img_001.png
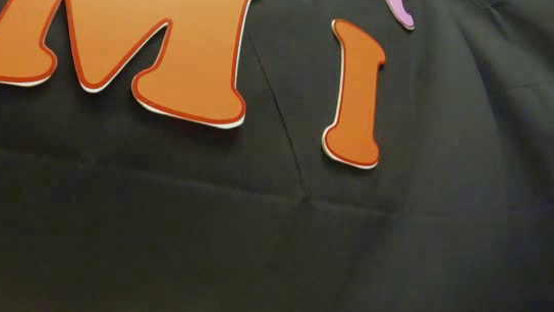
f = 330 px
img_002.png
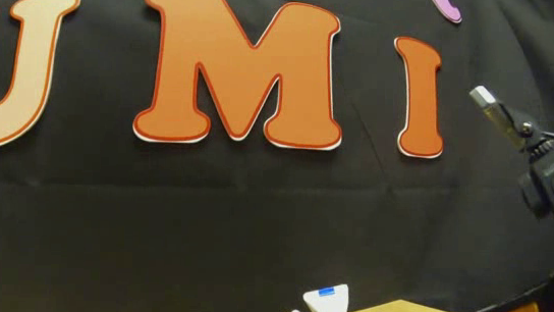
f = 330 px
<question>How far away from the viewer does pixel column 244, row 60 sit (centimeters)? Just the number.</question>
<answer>53.8</answer>
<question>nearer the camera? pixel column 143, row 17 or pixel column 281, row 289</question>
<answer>pixel column 143, row 17</answer>
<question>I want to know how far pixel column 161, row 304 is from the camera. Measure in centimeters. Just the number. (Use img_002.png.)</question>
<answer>47.6</answer>
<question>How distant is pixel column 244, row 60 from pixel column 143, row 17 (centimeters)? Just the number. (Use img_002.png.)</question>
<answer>18.8</answer>
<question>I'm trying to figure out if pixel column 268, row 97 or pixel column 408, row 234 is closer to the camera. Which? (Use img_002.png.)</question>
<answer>pixel column 268, row 97</answer>
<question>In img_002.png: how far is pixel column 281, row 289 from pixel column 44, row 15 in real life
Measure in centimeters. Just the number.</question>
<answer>70.4</answer>
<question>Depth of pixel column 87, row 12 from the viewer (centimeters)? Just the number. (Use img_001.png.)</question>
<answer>31.9</answer>
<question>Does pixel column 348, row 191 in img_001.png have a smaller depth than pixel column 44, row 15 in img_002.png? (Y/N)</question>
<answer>N</answer>
